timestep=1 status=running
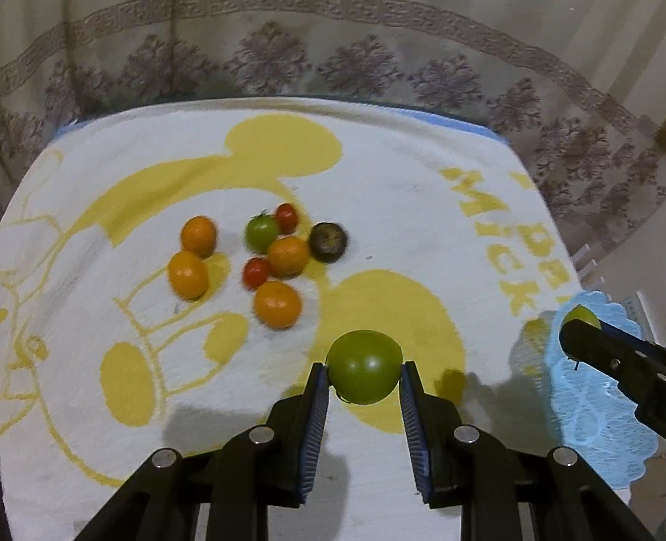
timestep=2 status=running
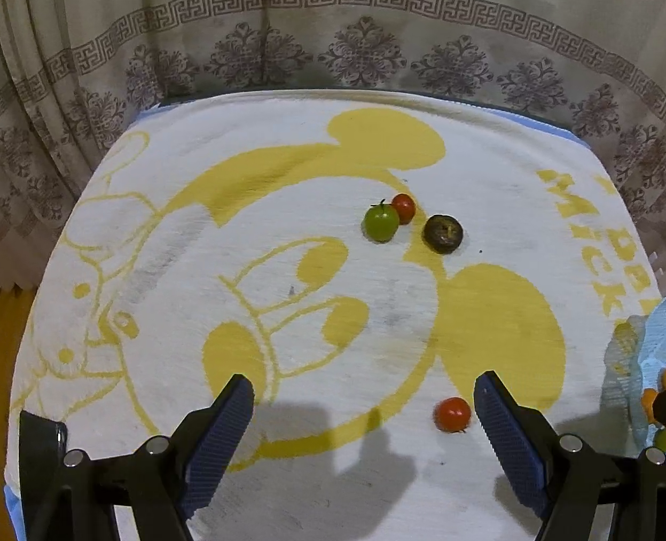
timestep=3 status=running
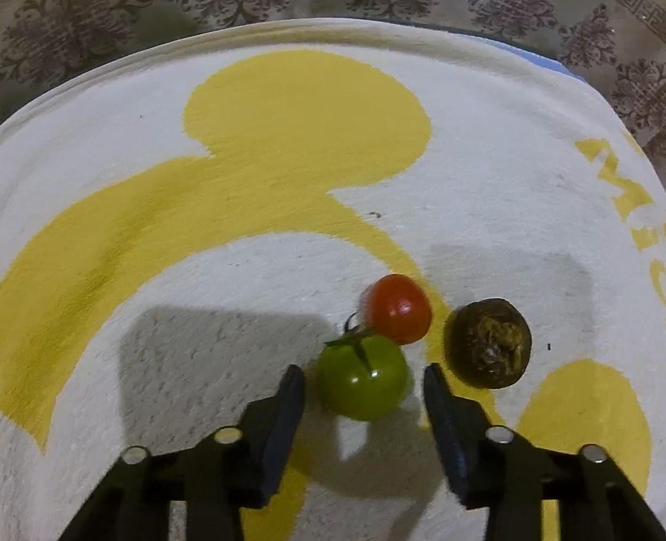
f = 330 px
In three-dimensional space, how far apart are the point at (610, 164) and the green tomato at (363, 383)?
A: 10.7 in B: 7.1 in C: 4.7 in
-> A
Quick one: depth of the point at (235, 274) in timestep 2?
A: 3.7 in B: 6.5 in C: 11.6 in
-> C
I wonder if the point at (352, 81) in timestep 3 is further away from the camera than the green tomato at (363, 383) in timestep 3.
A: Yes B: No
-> A
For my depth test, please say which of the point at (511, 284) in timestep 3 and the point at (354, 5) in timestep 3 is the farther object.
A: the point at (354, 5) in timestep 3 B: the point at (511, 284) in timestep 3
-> A
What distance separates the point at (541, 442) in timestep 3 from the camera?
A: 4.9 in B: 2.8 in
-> A
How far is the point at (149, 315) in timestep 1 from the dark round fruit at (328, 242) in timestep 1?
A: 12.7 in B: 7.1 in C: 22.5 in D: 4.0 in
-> B
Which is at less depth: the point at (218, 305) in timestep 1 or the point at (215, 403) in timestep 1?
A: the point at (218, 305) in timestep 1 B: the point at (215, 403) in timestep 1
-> B
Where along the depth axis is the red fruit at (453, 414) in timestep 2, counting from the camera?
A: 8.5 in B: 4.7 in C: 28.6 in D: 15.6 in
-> A
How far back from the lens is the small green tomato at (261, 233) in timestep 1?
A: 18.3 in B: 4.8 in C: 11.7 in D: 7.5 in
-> C
